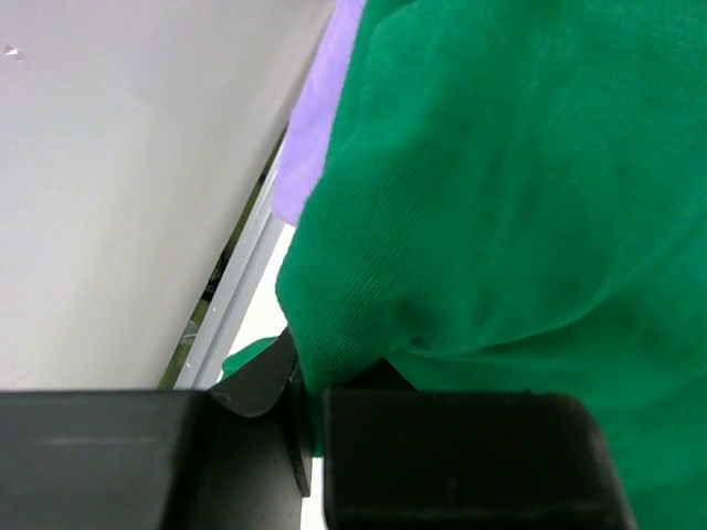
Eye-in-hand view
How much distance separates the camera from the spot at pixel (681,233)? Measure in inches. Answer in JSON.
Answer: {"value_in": 4.3}
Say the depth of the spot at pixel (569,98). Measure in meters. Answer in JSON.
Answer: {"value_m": 0.102}
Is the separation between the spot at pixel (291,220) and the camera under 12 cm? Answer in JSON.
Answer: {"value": false}
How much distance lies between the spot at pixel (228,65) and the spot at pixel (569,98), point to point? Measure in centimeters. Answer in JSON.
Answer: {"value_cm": 27.3}
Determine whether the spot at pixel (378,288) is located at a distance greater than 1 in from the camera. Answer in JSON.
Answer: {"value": true}
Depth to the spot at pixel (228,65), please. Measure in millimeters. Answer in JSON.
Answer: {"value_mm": 312}
